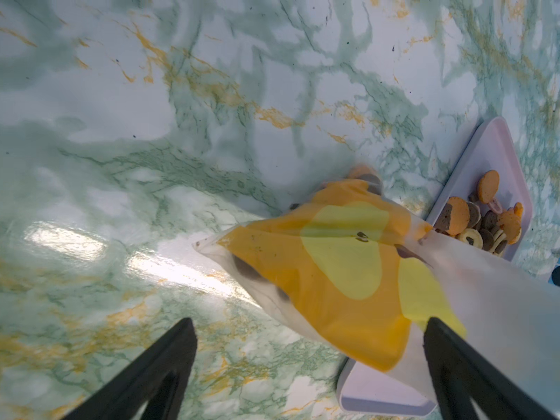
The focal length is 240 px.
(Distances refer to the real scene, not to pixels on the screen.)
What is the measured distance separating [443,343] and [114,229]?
0.171 metres

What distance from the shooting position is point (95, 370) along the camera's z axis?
0.545ft

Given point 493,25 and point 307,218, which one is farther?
point 493,25

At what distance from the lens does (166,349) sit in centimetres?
8.4

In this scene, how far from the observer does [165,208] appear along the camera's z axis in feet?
0.512

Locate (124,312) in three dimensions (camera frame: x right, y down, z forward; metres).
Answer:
(-0.096, 0.059, 0.163)

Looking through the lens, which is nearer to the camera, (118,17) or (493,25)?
(118,17)

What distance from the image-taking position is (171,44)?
0.135 metres

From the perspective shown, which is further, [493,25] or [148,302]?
[493,25]

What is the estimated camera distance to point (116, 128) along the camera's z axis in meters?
0.137

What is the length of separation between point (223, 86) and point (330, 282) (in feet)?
0.418

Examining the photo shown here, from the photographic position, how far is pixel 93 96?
0.130 metres

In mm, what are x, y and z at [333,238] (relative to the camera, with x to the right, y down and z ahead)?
(30, 14, 128)

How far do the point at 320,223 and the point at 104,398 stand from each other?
10.5 cm

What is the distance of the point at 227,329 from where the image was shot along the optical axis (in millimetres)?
197

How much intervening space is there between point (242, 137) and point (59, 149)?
9.3cm

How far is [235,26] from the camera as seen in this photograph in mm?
144
